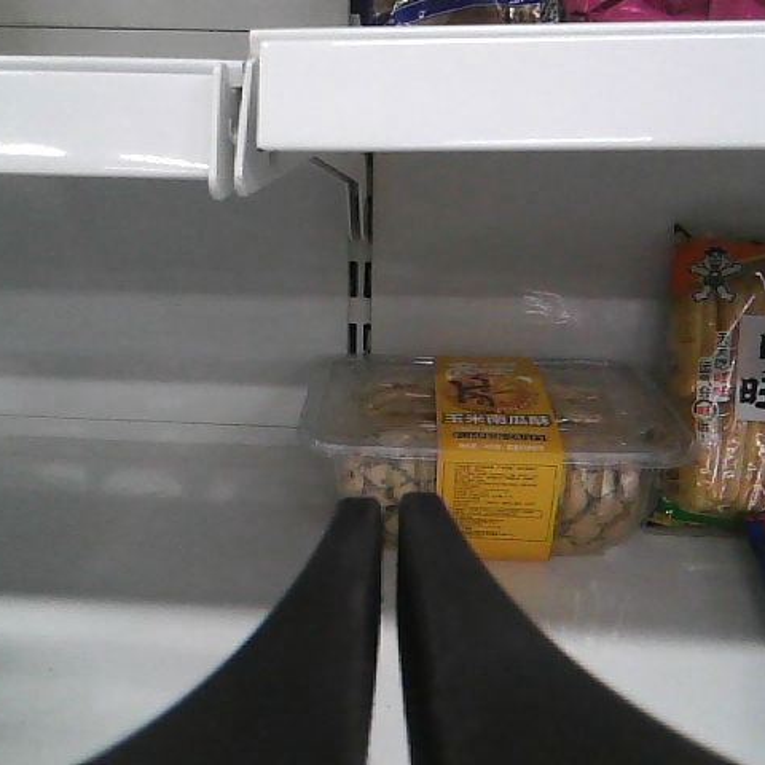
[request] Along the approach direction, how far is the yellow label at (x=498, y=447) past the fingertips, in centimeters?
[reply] 30.1 centimeters.
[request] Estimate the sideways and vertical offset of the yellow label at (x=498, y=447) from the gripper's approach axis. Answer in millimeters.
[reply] Right by 68 millimeters and down by 140 millimeters.
